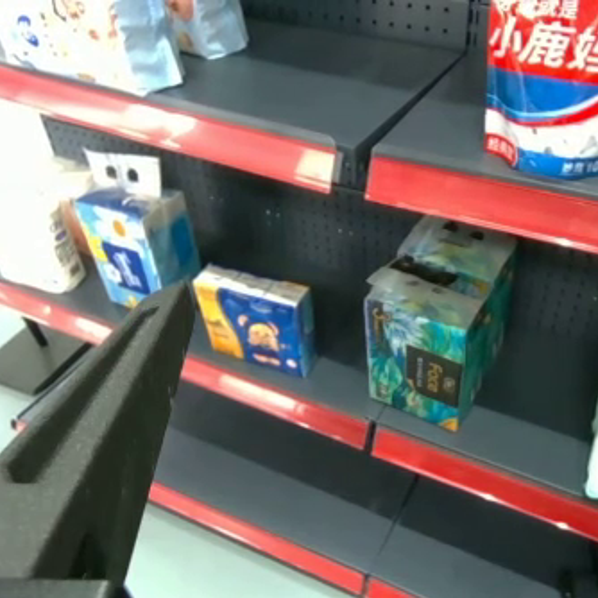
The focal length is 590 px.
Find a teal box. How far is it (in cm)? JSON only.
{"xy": [135, 226], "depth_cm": 80.7}
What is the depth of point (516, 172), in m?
0.486
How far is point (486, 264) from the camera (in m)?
0.733
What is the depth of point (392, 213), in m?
0.893
